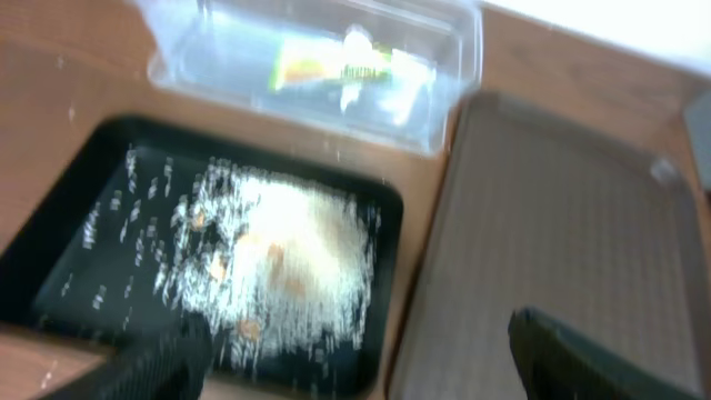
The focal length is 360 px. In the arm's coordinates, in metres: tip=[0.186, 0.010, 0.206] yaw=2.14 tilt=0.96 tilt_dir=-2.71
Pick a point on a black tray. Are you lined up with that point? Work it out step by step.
Black tray: pixel (46, 256)
Where the gripper would land if lowered vertically: (300, 369)
Offset right in the image ≈ -0.199 m
Offset up in the image ≈ 0.073 m
Image right, in the arm's axes = (cos(yaw), sin(yaw)) = (cos(2.14), sin(2.14)) = (-0.539, 0.842)
Image up, in the arm's axes = (-sin(yaw), cos(yaw)) = (-0.842, -0.539)
Move = offset right × image right + offset up × image up = -0.199 × (-0.539, 0.842) + 0.073 × (-0.842, -0.539) = (0.046, -0.207) m
Goal = tip + move = (0.186, 0.010) + (0.046, -0.207) = (0.232, -0.197) m
Distance to move = √(0.046² + (-0.207)²) = 0.212 m
Lined up (within 0.02 m)? 0.212 ≥ 0.02, so no
